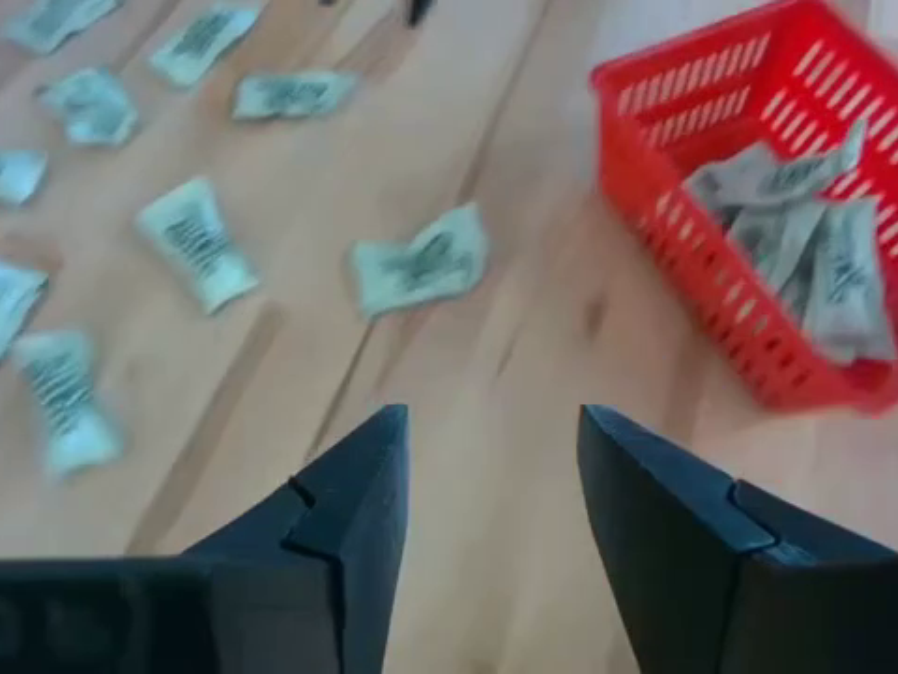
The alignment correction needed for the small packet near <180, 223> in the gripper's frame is 122 mm to the left and 10 mm up.
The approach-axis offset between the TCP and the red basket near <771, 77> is 196 mm.
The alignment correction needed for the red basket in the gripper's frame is 133 mm to the right and 68 mm up.
